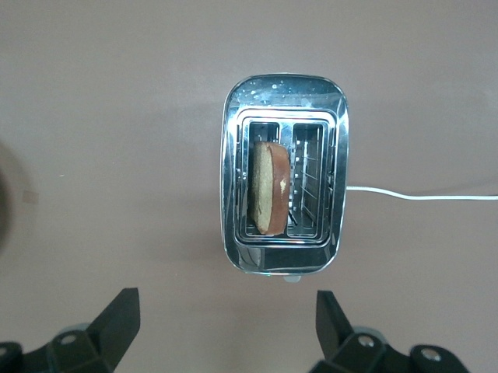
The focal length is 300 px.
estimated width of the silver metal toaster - 152 millimetres
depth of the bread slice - 317 millimetres
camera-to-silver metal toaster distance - 352 millimetres
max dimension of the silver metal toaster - 245 millimetres
